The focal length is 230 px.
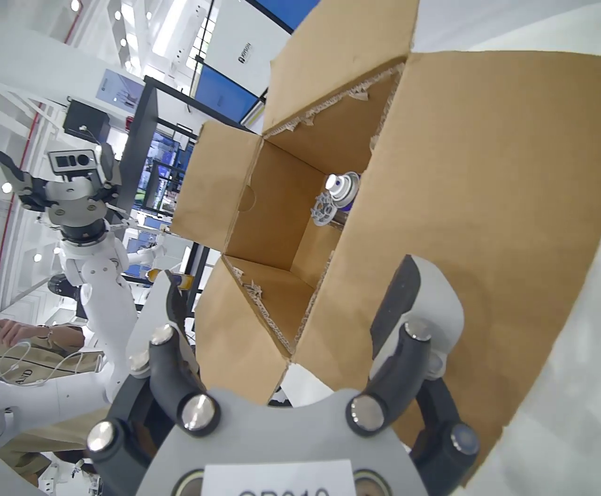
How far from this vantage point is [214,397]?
0.201 ft

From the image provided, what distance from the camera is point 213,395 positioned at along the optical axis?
0.203 ft

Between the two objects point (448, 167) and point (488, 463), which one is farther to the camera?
point (488, 463)

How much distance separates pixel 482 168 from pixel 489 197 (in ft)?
0.056

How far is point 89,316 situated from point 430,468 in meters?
0.535

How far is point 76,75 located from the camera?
2453 millimetres

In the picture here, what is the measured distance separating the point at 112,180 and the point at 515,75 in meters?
0.410

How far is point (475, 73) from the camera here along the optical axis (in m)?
0.122

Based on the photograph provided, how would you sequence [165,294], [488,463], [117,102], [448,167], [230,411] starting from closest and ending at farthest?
[230,411]
[165,294]
[448,167]
[488,463]
[117,102]

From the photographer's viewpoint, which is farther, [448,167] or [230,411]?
[448,167]

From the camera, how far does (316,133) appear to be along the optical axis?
12.03 inches

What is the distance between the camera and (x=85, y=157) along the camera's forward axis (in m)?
0.349

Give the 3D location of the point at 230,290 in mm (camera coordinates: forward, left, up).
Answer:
(318, 94, -63)

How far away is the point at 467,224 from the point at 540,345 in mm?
65

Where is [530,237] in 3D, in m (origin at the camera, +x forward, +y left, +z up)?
(0.103, -0.112, 0.004)

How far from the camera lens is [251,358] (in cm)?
21.9

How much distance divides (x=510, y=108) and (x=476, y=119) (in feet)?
0.053

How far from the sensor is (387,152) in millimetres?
152

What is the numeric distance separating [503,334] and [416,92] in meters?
0.152

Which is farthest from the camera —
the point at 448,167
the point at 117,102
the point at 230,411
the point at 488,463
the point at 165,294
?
the point at 117,102

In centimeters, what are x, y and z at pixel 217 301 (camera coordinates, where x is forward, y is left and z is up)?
(34.0, 11.9, -8.4)

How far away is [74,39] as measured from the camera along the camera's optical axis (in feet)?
10.182

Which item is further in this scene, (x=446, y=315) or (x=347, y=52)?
(x=347, y=52)
